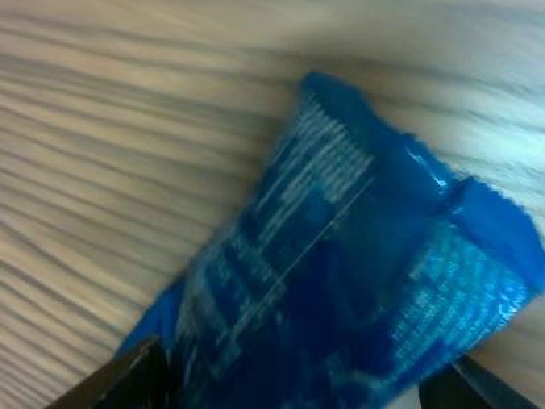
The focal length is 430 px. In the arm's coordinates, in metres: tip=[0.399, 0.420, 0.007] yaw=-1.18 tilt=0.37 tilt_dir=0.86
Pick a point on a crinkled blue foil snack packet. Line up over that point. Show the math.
Crinkled blue foil snack packet: pixel (373, 263)
Going straight down, the gripper lands at: (291, 358)
Gap right in the image ~ 0.017 m
Gap up in the image ~ 0.029 m
Image right, in the arm's axes = (cos(yaw), sin(yaw)) = (cos(-1.18), sin(-1.18)) = (0.381, -0.925)
Image up, in the arm's axes = (-sin(yaw), cos(yaw)) = (0.925, 0.381)
Move = gap right * image right + gap up * image up = 0.017 * (0.381, -0.925) + 0.029 * (0.925, 0.381) = (0.033, -0.005) m
Goal = tip + move = (0.399, 0.420) + (0.033, -0.005) = (0.432, 0.415) m
Length of the move = sqrt(0.033**2 + (-0.005)**2) = 0.033 m
Lined up already (within 0.02 m)? 0.033 >= 0.02, so no
